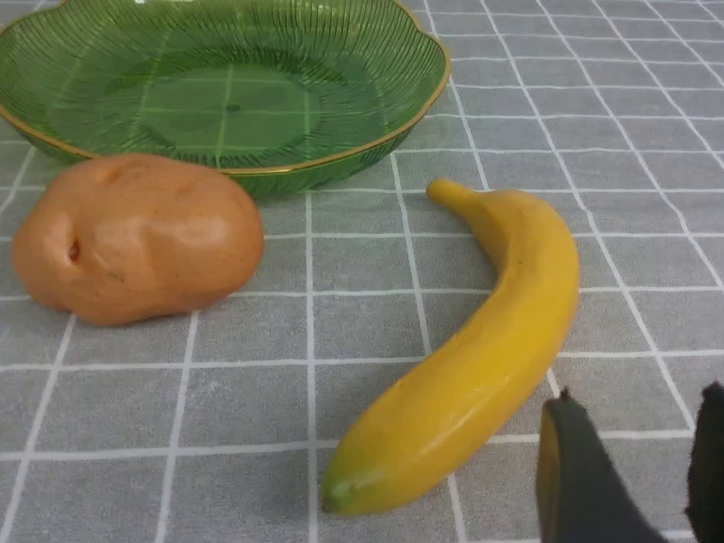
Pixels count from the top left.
The real-world width of the potato is close to 6.4 cm.
The image puts the potato at a depth of 24.6 cm.
The span of the potato along its longest direction is 9.4 cm.
The distance of the banana at [480, 354] from the potato at [137, 237] is about 12.8 cm.
